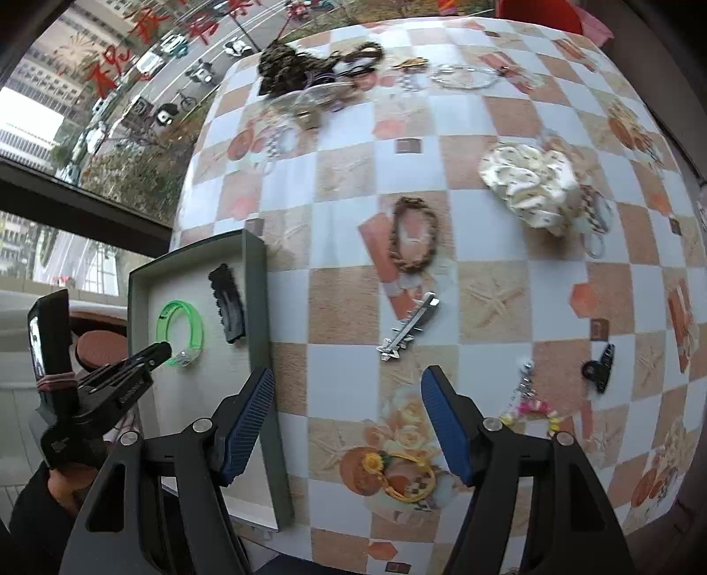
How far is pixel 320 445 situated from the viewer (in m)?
0.221

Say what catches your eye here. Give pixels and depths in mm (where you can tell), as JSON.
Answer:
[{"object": "silver hair clip", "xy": [408, 329], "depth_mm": 209}, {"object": "brown braided bracelet", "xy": [413, 234]}, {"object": "pink-yellow bead string", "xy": [530, 407]}, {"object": "black hair clip", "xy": [227, 303], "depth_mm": 252}, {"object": "small black clip", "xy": [601, 362]}, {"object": "cream scrunchie", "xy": [530, 188], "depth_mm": 154}]

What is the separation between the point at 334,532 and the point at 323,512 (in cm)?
2.9

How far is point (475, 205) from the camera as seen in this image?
0.206 meters

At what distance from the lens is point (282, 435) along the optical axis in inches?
9.16

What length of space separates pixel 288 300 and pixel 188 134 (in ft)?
8.697

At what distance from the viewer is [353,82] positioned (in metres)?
0.256

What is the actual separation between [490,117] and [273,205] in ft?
0.829

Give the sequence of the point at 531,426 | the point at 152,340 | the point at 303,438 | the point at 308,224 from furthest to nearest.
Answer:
the point at 152,340, the point at 308,224, the point at 303,438, the point at 531,426

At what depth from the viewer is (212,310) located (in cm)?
26.5

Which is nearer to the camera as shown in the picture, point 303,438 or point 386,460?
point 386,460

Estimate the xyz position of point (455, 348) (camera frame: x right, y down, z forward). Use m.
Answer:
(0.086, 0.036, 0.200)

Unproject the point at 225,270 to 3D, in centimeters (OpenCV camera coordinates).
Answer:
(-12.4, -3.3, 25.8)

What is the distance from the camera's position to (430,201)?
8.60 inches

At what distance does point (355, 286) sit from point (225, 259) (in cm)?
14.5

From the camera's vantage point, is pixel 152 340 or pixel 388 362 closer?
pixel 388 362

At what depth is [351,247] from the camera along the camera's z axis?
0.235m

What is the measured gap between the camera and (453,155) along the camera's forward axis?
216 mm
